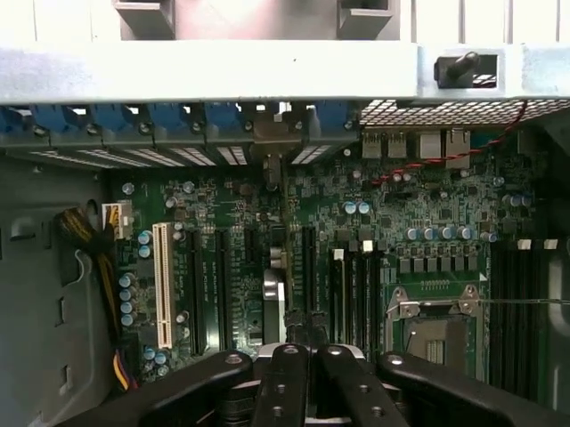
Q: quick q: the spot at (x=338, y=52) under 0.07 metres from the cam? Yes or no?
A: No
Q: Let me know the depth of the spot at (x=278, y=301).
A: Approx. 0.189 metres
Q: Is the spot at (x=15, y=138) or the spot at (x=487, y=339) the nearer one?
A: The spot at (x=15, y=138)
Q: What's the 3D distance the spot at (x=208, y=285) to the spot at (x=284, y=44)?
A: Approx. 0.187 metres
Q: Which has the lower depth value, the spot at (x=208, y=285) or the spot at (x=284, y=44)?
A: The spot at (x=284, y=44)
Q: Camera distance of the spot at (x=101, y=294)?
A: Approx. 0.234 metres
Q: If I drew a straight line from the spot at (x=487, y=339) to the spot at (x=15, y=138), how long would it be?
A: Approx. 0.317 metres
